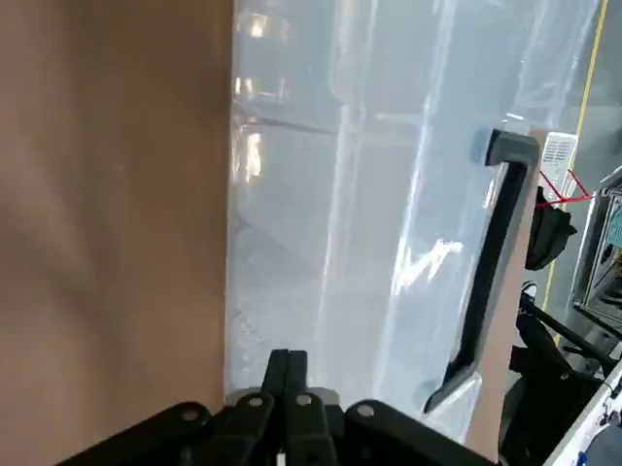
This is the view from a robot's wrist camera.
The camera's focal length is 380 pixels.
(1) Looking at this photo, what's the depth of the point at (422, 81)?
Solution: 257 mm.
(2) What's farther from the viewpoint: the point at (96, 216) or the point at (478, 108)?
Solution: The point at (478, 108).
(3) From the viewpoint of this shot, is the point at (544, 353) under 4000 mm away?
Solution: Yes.
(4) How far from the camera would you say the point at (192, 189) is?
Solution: 198 mm.
